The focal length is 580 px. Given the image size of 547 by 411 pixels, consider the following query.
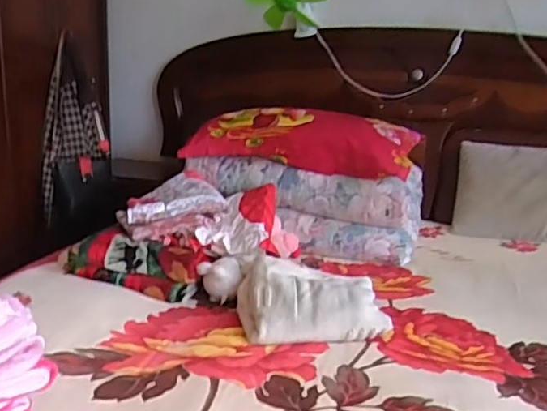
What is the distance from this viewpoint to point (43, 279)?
1.378 m

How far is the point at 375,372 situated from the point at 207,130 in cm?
87.5

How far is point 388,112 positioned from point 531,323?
3.020 ft

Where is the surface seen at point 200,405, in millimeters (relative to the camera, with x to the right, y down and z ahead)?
(-118, 325, 933)

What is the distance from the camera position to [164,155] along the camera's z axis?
2361 millimetres

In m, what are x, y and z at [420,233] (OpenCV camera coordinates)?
(0.466, 0.090, 1.821)

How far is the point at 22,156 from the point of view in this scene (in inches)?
77.46

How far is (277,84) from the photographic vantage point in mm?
2168

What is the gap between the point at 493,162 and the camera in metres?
1.801

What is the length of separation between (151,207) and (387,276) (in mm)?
635

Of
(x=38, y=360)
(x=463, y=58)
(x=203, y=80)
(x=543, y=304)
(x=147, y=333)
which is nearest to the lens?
(x=38, y=360)

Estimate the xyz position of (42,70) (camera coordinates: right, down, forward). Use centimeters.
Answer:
(-79.7, -46.4, 198.0)

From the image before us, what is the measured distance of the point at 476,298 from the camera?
1.432 m

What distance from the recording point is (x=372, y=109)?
2.007 meters

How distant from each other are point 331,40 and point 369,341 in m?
1.151

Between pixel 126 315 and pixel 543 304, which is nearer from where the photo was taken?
pixel 126 315

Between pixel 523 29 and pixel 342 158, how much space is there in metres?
0.735

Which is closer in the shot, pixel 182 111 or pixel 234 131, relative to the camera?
pixel 234 131

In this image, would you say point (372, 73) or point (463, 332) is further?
point (372, 73)

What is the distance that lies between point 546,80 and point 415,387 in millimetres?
1182

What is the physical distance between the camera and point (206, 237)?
138.2cm

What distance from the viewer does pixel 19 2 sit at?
184.5cm

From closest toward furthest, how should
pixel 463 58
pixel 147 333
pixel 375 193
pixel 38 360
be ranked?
1. pixel 38 360
2. pixel 147 333
3. pixel 375 193
4. pixel 463 58
